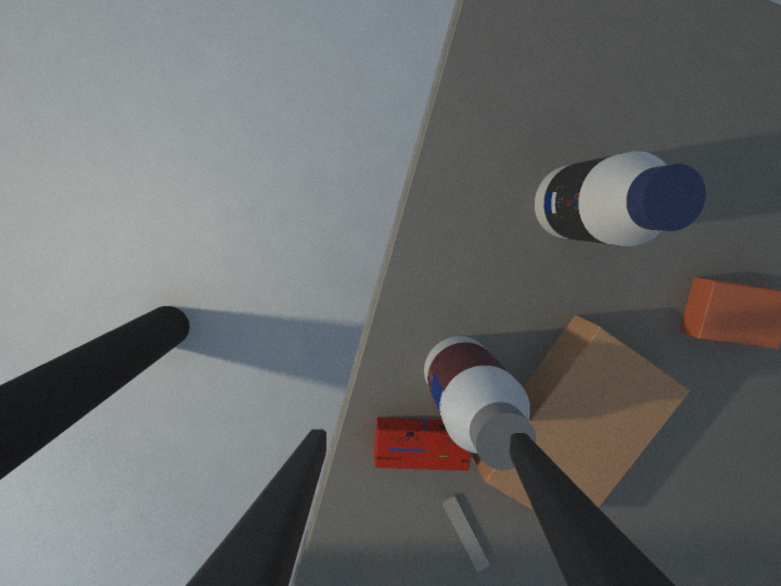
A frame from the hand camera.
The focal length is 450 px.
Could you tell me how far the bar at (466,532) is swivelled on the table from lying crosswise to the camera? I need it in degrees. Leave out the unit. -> 64
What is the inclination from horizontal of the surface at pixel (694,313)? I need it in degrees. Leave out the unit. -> 90
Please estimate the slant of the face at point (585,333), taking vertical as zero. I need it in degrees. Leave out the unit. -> 0
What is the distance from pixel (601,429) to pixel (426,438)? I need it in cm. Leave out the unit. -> 11.7
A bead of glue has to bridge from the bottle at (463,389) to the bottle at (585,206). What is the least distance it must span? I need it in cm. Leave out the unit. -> 8.9
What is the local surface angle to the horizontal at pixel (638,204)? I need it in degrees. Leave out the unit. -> 89
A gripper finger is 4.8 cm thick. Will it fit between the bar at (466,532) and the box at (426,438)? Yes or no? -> No.
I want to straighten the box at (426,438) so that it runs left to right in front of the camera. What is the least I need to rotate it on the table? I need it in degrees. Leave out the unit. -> 5
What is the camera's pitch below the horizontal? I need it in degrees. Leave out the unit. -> 79
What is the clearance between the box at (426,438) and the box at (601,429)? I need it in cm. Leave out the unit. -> 0.7
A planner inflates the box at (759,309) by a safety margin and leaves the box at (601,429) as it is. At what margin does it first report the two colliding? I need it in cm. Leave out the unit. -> 3.3
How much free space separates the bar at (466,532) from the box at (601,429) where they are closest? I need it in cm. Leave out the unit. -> 3.2
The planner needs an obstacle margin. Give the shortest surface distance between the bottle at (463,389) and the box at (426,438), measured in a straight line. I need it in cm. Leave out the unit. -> 1.4
